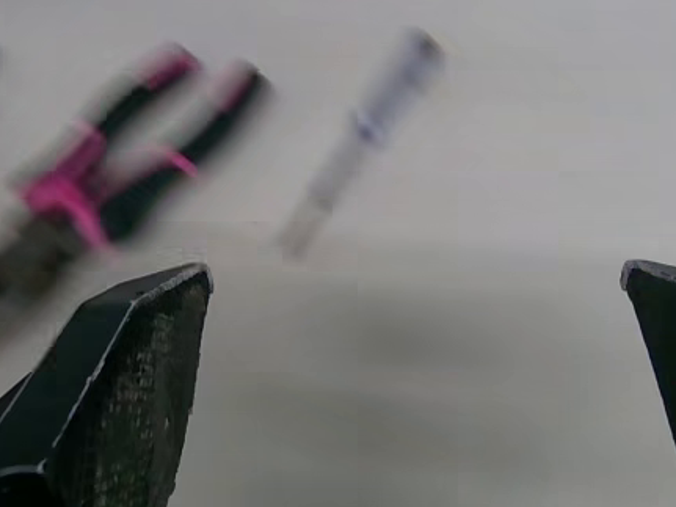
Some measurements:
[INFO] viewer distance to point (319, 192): 217 millimeters
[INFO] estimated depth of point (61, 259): 198 millimeters
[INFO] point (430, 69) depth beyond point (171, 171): 37 millimeters
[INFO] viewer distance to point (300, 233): 204 millimeters
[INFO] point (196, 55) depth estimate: 273 millimeters
